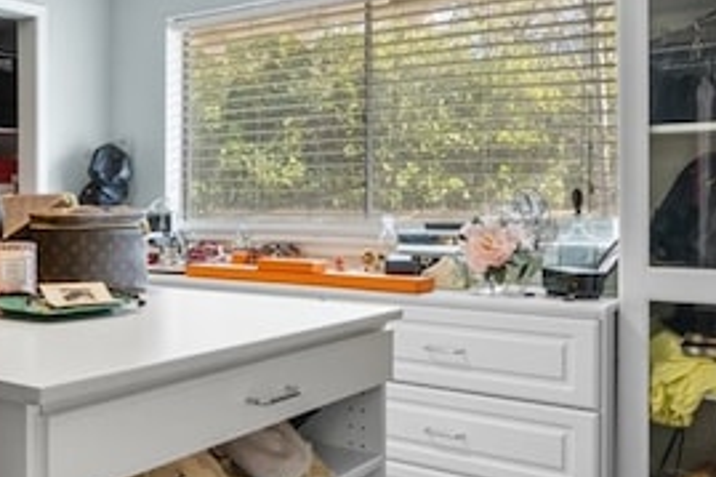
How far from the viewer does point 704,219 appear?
2114 mm

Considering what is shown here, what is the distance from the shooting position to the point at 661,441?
2197mm

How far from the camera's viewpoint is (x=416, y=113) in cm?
300

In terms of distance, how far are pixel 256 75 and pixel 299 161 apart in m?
0.41

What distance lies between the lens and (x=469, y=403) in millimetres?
2276

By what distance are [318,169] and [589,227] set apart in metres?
1.05

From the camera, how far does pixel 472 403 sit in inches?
89.5

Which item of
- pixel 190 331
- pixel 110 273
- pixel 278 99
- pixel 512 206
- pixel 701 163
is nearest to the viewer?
pixel 190 331

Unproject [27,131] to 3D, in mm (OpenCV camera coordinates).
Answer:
(-1374, -443, 3340)

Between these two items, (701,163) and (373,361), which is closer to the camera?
(373,361)

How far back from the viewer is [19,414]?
2.44 ft

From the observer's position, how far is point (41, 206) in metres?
1.31

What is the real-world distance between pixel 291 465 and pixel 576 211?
165 centimetres

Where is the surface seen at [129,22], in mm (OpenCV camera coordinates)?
(-1019, -958, 3608)

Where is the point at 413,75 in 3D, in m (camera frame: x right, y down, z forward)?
(0.18, -0.57, 3.01)

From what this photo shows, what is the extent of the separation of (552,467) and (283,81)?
1.79 metres

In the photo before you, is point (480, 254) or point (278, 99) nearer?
point (480, 254)

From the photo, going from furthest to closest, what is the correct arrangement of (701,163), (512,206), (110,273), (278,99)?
1. (278,99)
2. (512,206)
3. (701,163)
4. (110,273)

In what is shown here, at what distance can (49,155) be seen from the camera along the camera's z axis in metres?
3.38

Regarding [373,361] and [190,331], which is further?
[373,361]

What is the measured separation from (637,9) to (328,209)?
54.1 inches

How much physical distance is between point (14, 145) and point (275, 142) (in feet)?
3.75

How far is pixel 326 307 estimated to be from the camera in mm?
1325
